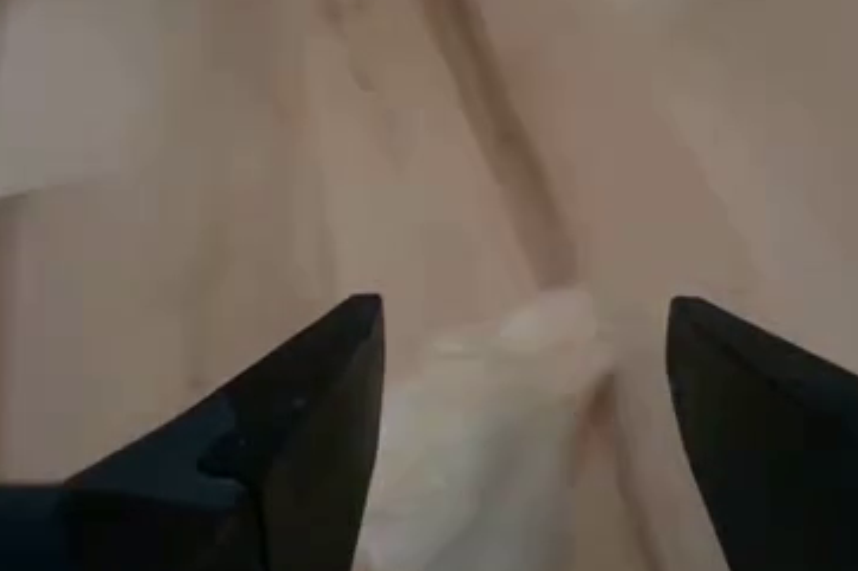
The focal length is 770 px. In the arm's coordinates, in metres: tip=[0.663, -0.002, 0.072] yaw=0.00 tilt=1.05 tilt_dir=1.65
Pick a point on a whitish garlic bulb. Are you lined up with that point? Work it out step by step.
Whitish garlic bulb: at (475, 444)
Going straight down, the gripper lands at: (554, 472)
Offset right in the image ~ -0.016 m
Offset up in the image ~ 0.006 m
Image right, in the arm's axes = (cos(yaw), sin(yaw)) = (cos(0.00), sin(0.00)) = (1.000, 0.000)
Image up, in the arm's axes = (-sin(yaw), cos(yaw)) = (0.000, 1.000)
Move = offset right * image right + offset up * image up = -0.016 * (1.000, 0.000) + 0.006 * (0.000, 1.000) = (-0.016, 0.006) m
Target = tip + move = (0.663, -0.002) + (-0.016, 0.006) = (0.647, 0.004) m
Distance to move = sqrt((-0.016)**2 + 0.006**2) = 0.017 m
Lined up (within 0.02 m)? 0.017 < 0.02, so yes
